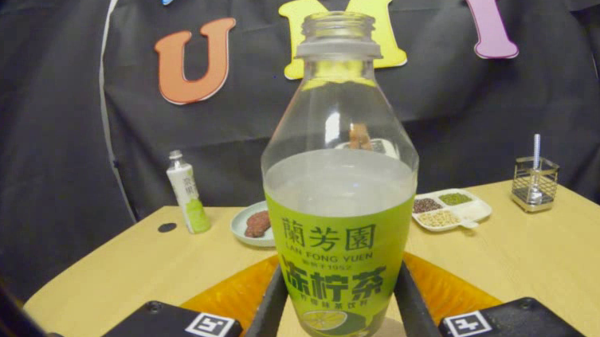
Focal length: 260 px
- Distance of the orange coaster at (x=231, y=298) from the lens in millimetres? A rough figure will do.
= 98
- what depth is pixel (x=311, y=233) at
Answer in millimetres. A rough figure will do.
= 86
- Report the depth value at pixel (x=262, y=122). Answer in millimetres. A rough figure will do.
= 696
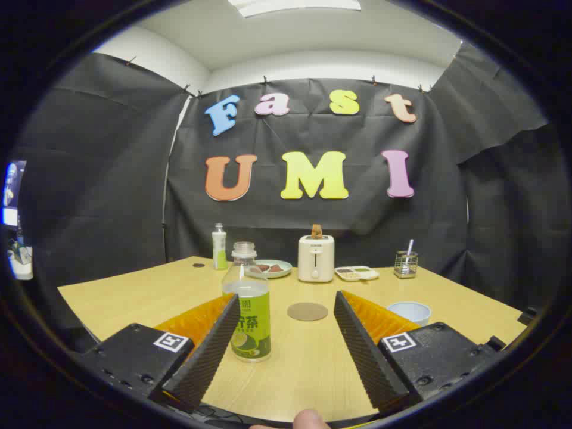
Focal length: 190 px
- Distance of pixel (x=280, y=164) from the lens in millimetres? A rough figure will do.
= 995
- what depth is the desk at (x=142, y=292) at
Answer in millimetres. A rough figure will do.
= 370
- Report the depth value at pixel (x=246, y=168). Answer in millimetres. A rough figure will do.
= 1020
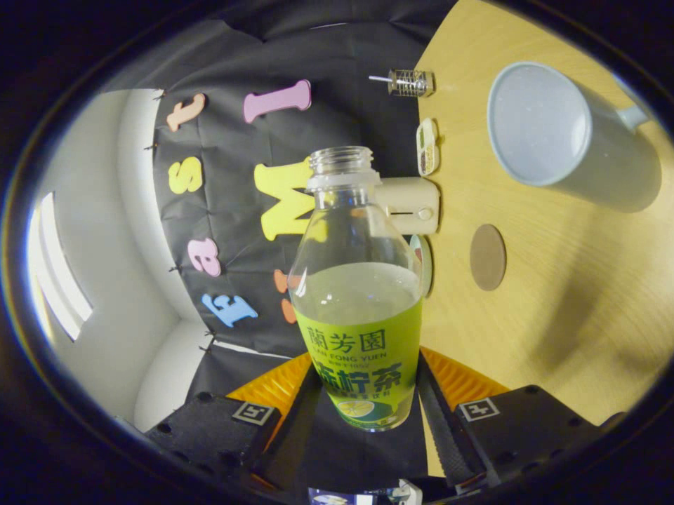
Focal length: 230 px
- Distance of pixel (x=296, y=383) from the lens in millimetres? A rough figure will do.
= 97
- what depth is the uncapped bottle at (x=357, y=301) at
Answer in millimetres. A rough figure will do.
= 83
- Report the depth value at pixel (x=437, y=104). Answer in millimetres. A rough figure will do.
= 431
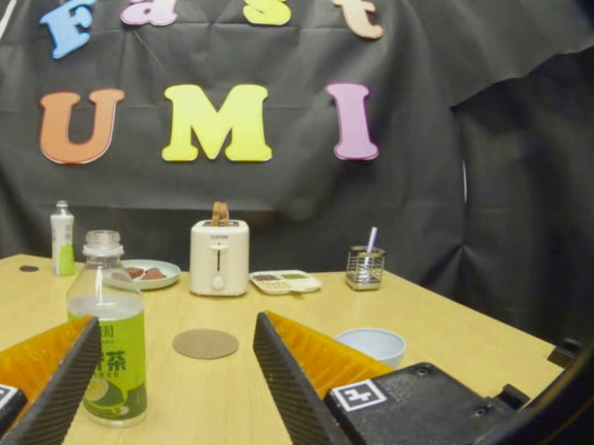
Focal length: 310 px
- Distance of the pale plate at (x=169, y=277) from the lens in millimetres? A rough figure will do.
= 664
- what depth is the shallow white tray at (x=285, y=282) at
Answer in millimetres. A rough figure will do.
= 729
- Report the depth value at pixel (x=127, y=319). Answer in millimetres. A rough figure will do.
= 181
